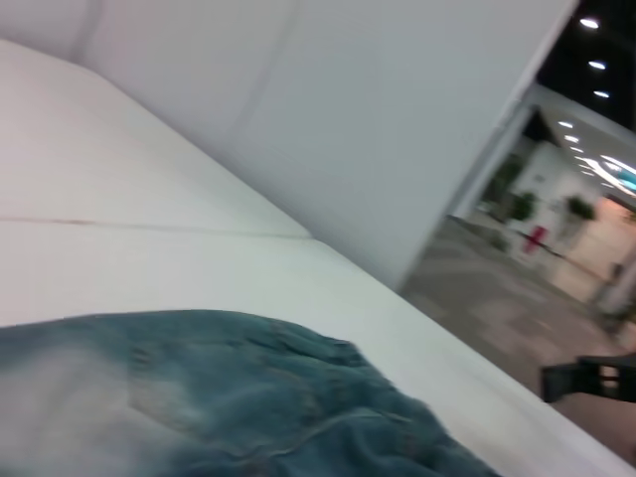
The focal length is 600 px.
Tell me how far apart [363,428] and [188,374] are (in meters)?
0.124

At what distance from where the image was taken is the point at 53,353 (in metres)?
0.352

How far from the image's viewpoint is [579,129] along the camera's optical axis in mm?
5289

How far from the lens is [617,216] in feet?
16.840

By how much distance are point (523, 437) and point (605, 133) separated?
523.2 cm

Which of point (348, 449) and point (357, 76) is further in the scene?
point (357, 76)

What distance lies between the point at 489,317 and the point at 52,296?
3.457 meters

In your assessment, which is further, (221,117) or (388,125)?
(221,117)

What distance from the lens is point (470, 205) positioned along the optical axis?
5.600 meters

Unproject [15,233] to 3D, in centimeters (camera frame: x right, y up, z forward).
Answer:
(-22.8, 0.8, 47.0)

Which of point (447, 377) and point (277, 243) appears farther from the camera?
point (277, 243)

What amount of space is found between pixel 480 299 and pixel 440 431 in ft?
11.741

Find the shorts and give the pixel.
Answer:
(199,397)

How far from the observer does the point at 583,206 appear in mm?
5241

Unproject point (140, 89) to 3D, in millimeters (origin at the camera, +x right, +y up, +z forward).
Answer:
(-325, 292, 1161)

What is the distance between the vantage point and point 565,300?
5.279 metres

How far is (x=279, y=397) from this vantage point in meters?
0.425

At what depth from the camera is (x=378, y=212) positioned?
0.963 m
